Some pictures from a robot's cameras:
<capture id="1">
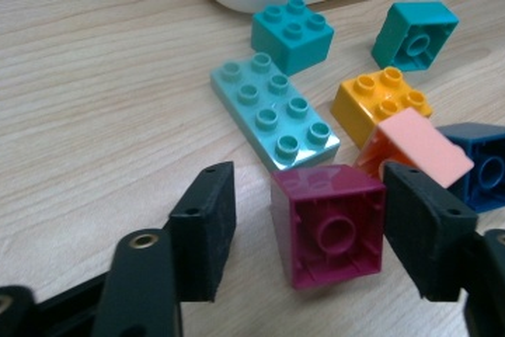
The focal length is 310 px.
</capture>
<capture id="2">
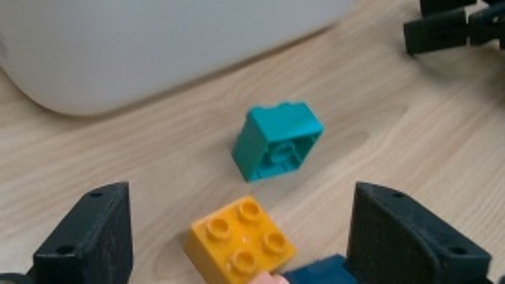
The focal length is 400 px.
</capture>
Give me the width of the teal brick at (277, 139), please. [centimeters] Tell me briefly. roughly 4.4 cm
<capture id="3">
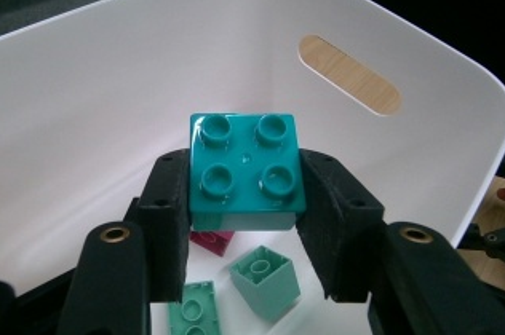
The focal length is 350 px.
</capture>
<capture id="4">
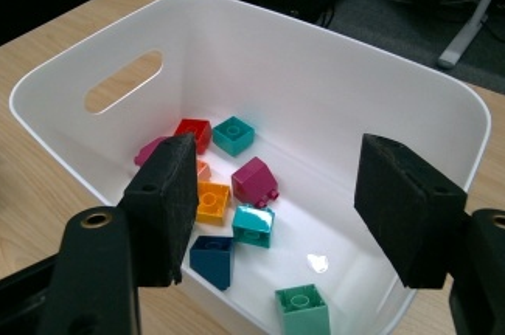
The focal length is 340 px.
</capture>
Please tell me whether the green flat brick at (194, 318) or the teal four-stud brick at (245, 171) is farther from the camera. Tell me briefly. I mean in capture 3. Farther: the green flat brick
